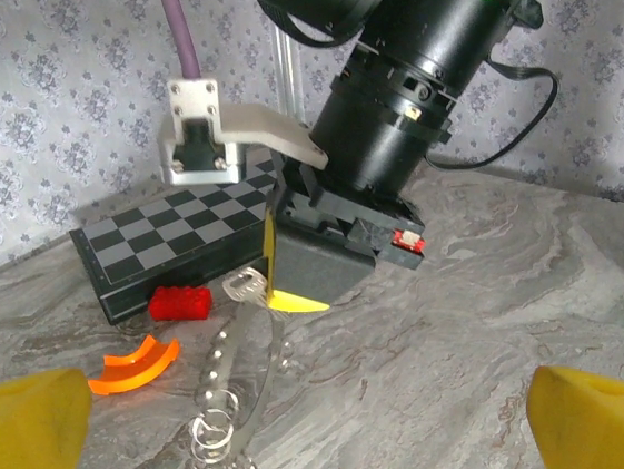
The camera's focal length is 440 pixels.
For this image, is the spot at pixel (228, 308) less than 0.25 meters away from the camera?
A. Yes
B. No
Answer: B
Compute the depth of the spot at pixel (522, 275) in camera coordinates.
A. 0.79 meters
B. 0.51 meters
C. 1.24 meters
Answer: B
What's the camera's distance to the spot at pixel (22, 111)?
A. 0.59 meters
B. 0.87 meters
Answer: A
Which object has the greater depth, the spot at pixel (6, 247) or the spot at pixel (307, 351)?
A. the spot at pixel (6, 247)
B. the spot at pixel (307, 351)
Answer: A
